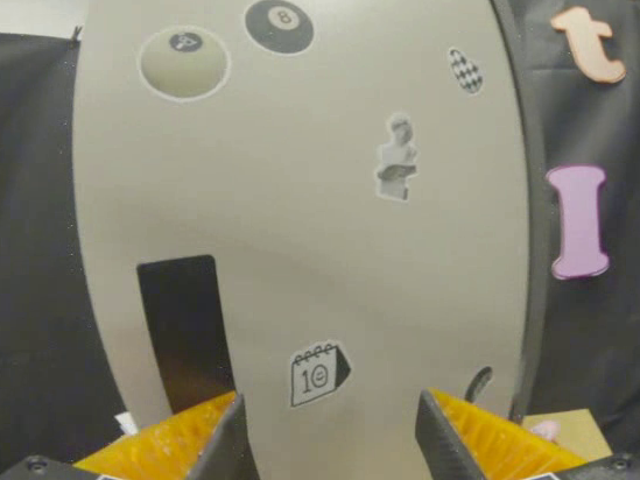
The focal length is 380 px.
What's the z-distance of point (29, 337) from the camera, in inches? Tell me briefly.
The camera is separated from point (29, 337) by 33.2 inches.
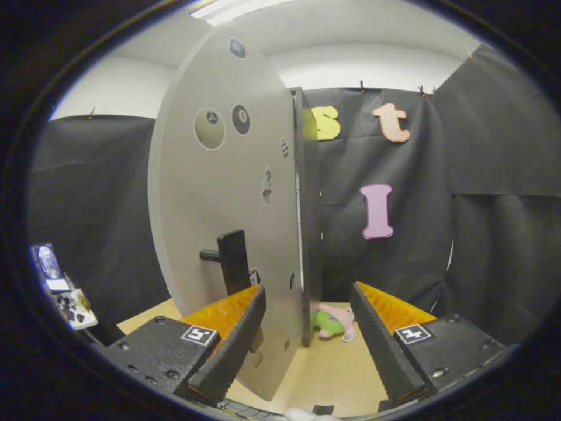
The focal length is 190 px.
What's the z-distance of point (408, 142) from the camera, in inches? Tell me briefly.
The camera is separated from point (408, 142) by 30.8 inches.
